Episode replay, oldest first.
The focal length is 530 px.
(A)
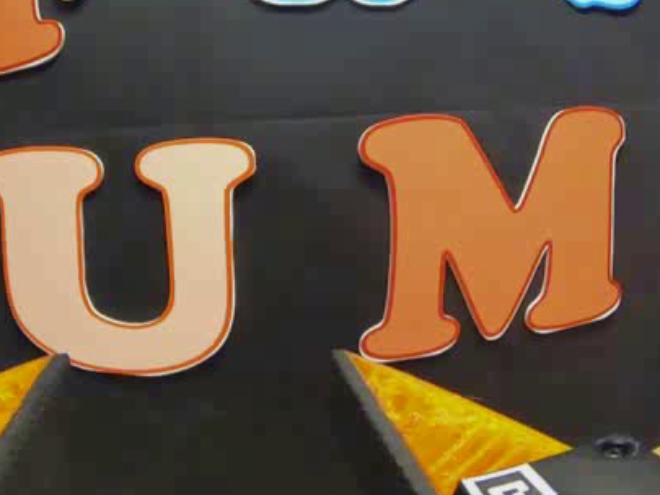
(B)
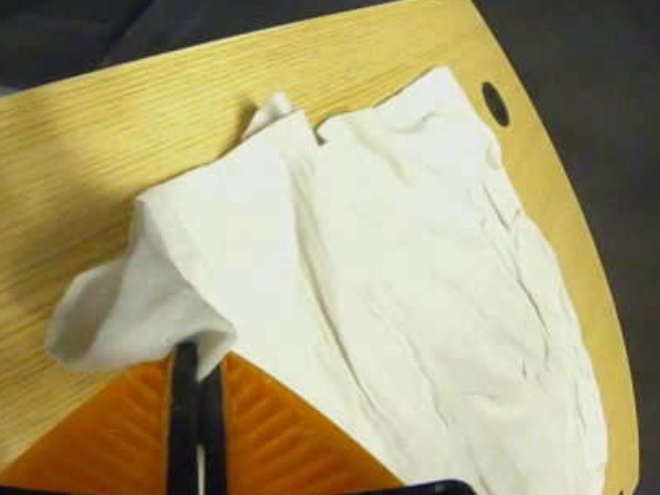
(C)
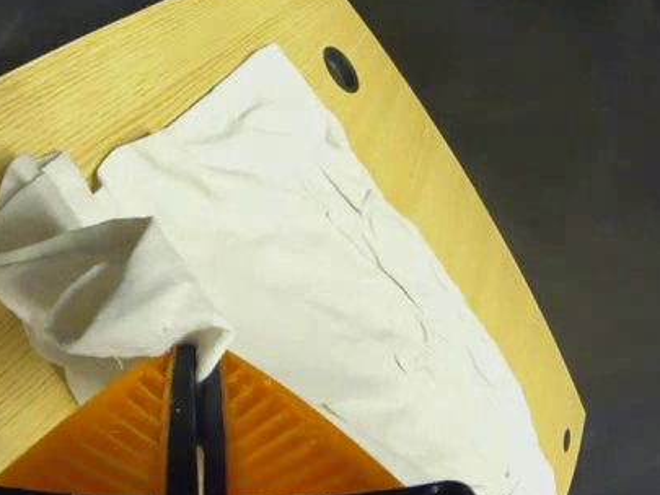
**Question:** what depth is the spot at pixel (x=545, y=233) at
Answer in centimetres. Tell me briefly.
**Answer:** Roughly 77.1 cm.

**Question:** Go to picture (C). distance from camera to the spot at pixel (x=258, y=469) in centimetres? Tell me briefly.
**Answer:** It's roughly 9.4 cm from the lens.

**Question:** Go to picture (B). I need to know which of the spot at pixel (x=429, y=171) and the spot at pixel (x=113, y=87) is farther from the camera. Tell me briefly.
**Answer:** the spot at pixel (x=429, y=171)

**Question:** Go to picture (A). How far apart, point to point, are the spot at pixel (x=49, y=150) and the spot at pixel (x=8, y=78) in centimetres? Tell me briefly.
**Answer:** Straight line: 11.0 cm.

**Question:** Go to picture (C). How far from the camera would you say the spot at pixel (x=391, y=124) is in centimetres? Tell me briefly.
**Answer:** I'd say 58.9 cm.

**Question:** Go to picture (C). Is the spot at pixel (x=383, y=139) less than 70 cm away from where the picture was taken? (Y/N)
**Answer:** Y.

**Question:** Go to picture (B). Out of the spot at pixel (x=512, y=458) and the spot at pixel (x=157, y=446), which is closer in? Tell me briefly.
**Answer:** It looks like the spot at pixel (x=157, y=446) is nearer.

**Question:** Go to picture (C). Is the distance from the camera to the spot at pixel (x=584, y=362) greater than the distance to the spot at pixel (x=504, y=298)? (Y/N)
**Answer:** Y.

